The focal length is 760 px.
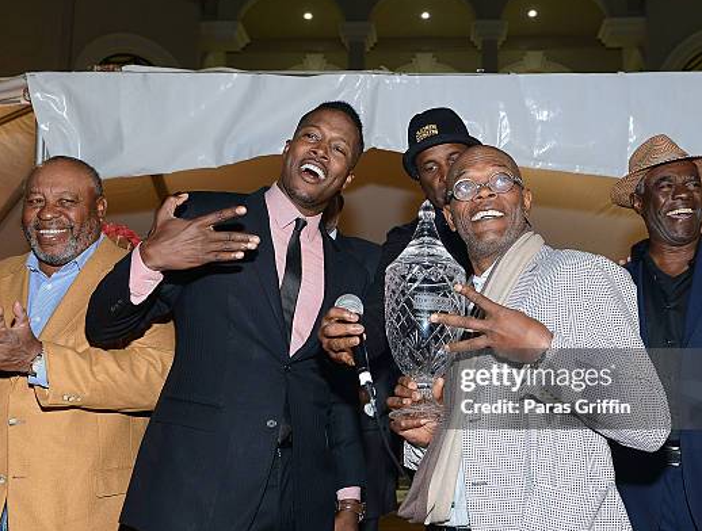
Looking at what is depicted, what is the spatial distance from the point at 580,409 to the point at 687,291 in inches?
53.4

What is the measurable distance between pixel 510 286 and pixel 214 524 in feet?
3.31

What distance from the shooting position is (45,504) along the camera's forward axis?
2.19m

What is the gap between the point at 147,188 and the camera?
14.6 feet

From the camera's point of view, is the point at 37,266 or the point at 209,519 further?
the point at 37,266

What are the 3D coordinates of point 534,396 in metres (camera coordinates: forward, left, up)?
(1.61, -0.40, -0.28)

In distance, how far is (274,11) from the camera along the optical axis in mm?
15083

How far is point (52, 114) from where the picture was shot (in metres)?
3.53

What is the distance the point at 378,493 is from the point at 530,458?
4.49 ft

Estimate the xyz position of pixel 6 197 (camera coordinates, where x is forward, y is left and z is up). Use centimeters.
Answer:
(423, 190, 38)

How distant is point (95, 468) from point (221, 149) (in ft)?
5.76

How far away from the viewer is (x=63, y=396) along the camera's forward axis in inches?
85.2

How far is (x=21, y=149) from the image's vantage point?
13.5 ft

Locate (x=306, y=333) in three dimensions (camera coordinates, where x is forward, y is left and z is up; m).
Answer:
(2.23, 0.13, -0.20)

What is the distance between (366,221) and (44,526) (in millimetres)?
2670

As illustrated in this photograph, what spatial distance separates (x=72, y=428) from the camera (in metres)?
2.29

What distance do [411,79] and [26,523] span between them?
2.44 metres

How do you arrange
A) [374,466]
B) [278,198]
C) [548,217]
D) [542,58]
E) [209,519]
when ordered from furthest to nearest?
1. [542,58]
2. [548,217]
3. [374,466]
4. [278,198]
5. [209,519]

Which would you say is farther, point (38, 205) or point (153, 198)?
point (153, 198)

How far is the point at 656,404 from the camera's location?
154 centimetres

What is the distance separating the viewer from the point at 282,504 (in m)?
2.11

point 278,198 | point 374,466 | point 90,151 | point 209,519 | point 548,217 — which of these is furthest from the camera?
point 548,217

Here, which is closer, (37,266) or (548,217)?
(37,266)
